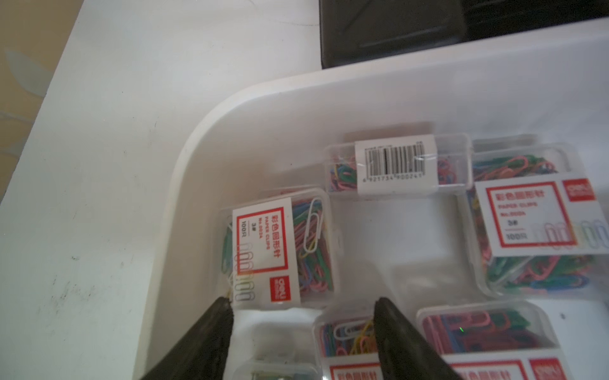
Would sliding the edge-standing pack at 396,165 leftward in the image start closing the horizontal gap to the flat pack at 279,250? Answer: Yes.
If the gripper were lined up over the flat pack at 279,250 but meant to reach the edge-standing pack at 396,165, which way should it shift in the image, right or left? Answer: Right.
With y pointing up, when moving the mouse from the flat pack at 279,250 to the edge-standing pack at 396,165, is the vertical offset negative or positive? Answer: Positive.
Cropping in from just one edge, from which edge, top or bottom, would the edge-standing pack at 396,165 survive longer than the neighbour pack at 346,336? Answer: Bottom.
